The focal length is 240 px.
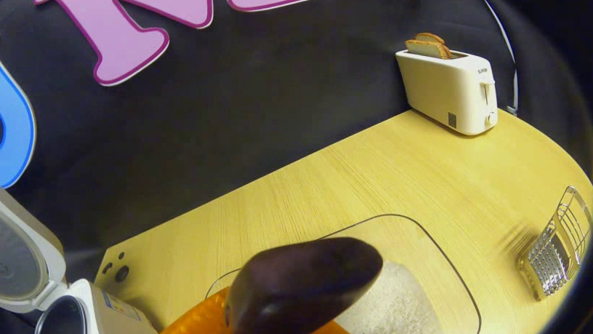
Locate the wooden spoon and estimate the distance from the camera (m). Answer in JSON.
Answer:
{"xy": [302, 284], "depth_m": 0.053}

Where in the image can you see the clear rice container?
(432, 263)

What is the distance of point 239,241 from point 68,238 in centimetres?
46.3

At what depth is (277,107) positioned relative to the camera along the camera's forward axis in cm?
38.4

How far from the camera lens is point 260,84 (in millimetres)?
341

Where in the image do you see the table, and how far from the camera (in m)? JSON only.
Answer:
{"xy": [359, 177], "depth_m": 0.408}

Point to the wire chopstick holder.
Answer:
(555, 252)

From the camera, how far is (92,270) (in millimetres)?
378

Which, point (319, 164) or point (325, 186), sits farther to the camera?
point (319, 164)

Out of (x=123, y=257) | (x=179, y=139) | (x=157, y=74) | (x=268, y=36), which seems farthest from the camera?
(x=123, y=257)

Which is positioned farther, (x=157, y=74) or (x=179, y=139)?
(x=179, y=139)

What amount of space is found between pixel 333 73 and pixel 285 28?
0.416 ft

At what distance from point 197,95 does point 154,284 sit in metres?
0.392

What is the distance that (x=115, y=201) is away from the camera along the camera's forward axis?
0.356 metres

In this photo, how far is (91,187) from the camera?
1.005ft

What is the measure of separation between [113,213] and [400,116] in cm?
71.0

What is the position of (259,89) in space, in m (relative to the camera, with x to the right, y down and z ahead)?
(-0.053, -0.139, 0.345)

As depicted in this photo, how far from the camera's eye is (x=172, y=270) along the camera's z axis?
0.347 meters

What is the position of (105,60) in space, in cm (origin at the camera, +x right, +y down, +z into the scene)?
(-23.1, -17.0, 19.5)

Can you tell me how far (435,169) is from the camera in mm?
354

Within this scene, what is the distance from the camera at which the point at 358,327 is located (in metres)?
0.177

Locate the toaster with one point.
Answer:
(450, 85)
